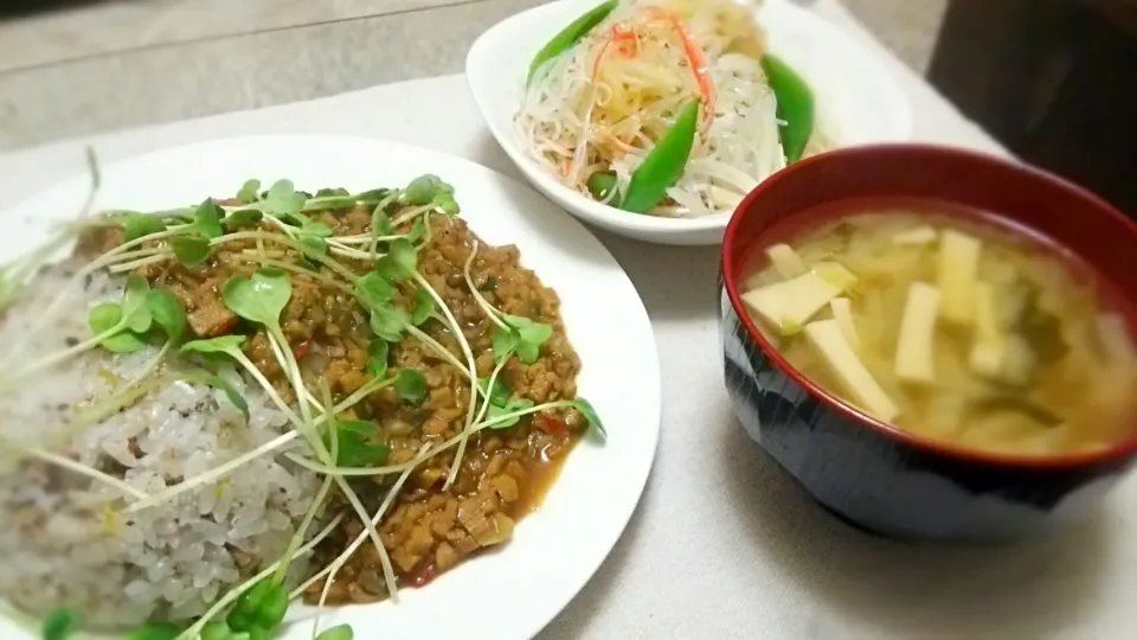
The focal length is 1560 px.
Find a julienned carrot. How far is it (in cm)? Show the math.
Pixel: (692, 59)
Edge pixels: (662, 7), (713, 116)
Size in the image = sqrt((713 - 662)^2 + (116 - 7)^2) = 120 px
Physical size ≈ 4.4 cm
Depth = focal length * physical size / size in the image = 1560 * 4.4 / 120 = 57.2 cm
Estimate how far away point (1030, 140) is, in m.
0.70
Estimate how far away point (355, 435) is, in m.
0.43
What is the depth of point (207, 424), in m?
0.43
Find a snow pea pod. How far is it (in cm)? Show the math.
Pixel: (663, 162)
Edge pixels: (631, 211), (698, 100)
Size in the image = sqrt((698 - 631)^2 + (211 - 100)^2) = 130 px
Physical size ≈ 4.3 cm
Depth = focal length * physical size / size in the image = 1560 * 4.3 / 130 = 51.6 cm
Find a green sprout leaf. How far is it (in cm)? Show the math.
Pixel: (258, 296)
Edge pixels: (222, 298), (291, 294)
Size in the image = sqrt((291 - 222)^2 + (298 - 294)^2) = 69 px
Physical size ≈ 2.0 cm
Depth = focal length * physical size / size in the image = 1560 * 2.0 / 69 = 45.2 cm
